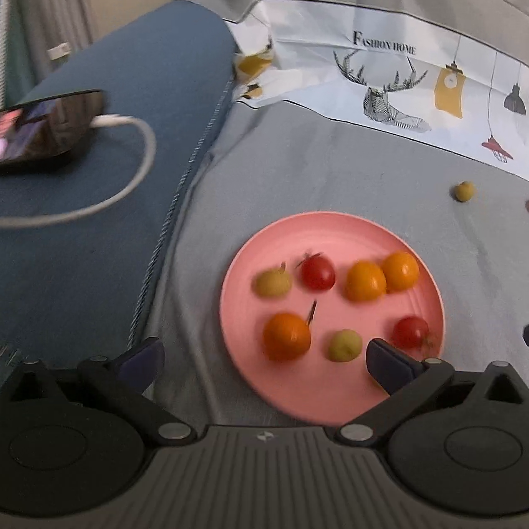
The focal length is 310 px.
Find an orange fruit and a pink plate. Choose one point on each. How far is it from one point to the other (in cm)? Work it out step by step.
Orange fruit: at (286, 336), depth ≈ 22.5 cm
Pink plate: at (311, 388), depth ≈ 23.0 cm
Offset across the image ≈ 5.0 cm
Depth offset = 23.0 - 22.5 = 0.5 cm
Straight-line distance = sqrt(offset across the image^2 + depth offset^2) = sqrt(5.0^2 + 0.5^2) = 5.0 cm
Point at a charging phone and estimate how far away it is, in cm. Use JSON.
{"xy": [33, 136], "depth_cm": 14.4}
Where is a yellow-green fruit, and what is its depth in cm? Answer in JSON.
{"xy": [346, 343], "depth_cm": 23.5}
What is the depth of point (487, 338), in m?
0.26
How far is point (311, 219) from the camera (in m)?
0.30
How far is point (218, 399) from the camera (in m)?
0.21
